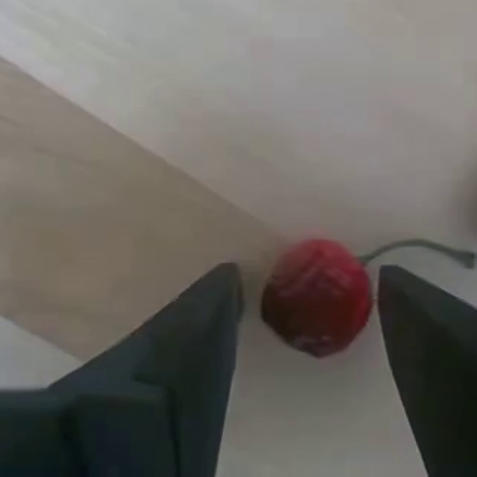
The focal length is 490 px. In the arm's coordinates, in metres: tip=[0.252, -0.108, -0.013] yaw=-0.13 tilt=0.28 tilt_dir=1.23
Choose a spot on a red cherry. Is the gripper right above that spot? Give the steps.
Red cherry: pixel (317, 296)
Where the gripper would land: (319, 291)
Error right in the picture ~ -0.002 m
Error up in the picture ~ 0.002 m
Picture right, in the arm's axes = (cos(yaw), sin(yaw)) = (cos(-0.13), sin(-0.13)) = (0.992, -0.130)
Picture up, in the arm's axes = (-sin(yaw), cos(yaw)) = (0.130, 0.992)
Move = error right * picture right + error up * picture up = -0.002 * (0.992, -0.130) + 0.002 * (0.130, 0.992) = (-0.002, 0.002) m
Goal = tip + move = (0.252, -0.108) + (-0.002, 0.002) = (0.250, -0.106) m
Distance to move = sqrt((-0.002)**2 + 0.002**2) = 0.003 m
Lined up (within 0.02 m)? 0.003 < 0.02, so yes
